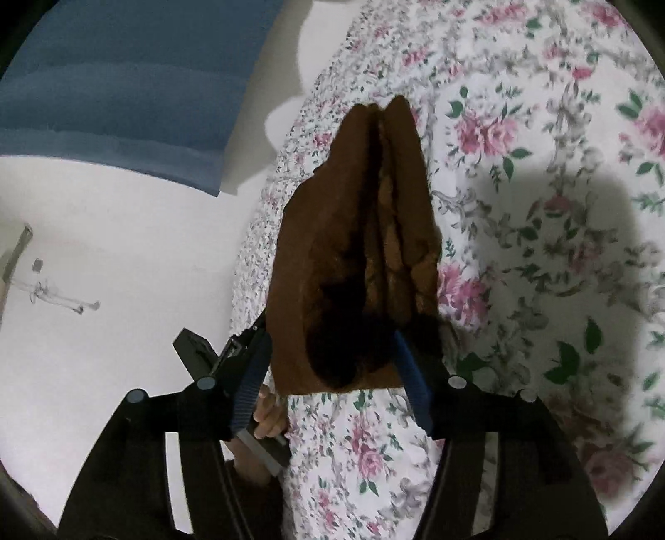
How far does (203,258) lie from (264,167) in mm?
677

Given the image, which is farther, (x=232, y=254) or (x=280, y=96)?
(x=232, y=254)

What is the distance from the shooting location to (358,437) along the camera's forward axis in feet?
0.53

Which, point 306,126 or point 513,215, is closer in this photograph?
point 513,215

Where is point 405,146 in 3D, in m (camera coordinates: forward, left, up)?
(0.171, -0.053, 0.091)

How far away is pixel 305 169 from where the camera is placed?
0.44 m

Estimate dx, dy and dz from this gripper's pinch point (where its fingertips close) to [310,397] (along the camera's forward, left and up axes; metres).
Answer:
(0.117, 0.026, -0.099)

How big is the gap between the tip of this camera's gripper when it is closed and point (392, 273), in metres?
0.05

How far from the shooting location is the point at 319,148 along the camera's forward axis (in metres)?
0.39

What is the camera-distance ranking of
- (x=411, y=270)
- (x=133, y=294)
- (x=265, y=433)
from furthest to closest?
(x=133, y=294) → (x=265, y=433) → (x=411, y=270)

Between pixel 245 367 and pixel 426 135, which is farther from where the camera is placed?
pixel 426 135

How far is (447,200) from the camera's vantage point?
13.9 centimetres

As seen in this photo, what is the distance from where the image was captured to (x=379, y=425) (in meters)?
0.15

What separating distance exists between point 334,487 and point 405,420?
0.372ft

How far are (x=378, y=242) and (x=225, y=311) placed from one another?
50.43 inches

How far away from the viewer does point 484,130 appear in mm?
115

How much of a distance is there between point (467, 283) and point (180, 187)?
3.226ft

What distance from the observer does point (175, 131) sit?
0.49 meters

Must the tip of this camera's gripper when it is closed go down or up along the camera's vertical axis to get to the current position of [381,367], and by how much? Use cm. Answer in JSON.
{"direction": "down", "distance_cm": 2.3}

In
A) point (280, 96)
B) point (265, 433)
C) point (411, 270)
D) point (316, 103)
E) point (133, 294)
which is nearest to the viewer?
point (411, 270)

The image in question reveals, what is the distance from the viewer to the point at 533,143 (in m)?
0.09

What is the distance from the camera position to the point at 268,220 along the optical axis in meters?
0.64

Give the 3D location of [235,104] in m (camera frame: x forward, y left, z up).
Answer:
(0.486, 0.234, 0.393)

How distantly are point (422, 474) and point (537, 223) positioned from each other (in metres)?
0.14

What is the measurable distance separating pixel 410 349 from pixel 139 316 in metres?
1.39

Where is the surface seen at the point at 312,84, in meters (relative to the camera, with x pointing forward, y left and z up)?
(0.544, 0.055, 0.483)

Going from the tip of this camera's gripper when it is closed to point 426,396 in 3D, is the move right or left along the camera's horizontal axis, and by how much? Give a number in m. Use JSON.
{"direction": "right", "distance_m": 0.030}
